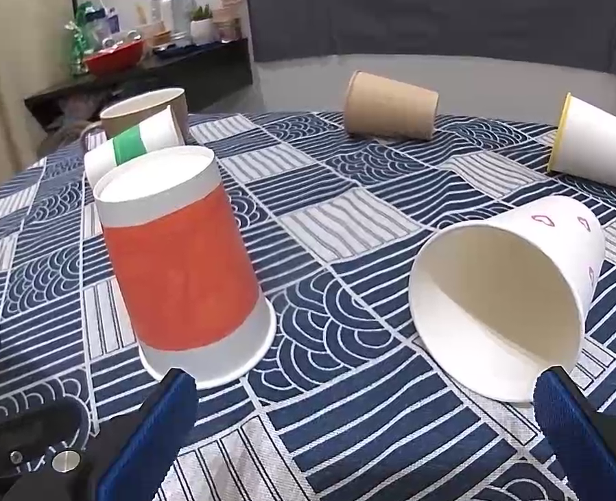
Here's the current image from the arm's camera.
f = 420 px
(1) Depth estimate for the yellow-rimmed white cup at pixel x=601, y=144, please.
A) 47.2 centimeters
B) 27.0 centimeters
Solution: B
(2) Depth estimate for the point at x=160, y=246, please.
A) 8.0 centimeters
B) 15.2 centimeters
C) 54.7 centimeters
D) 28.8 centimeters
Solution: B
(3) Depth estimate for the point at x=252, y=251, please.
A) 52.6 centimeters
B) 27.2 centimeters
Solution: B
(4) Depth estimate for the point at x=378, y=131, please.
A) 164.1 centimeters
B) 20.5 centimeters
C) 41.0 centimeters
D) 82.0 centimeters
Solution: C
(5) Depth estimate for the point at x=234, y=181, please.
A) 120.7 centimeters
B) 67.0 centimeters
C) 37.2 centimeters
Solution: C
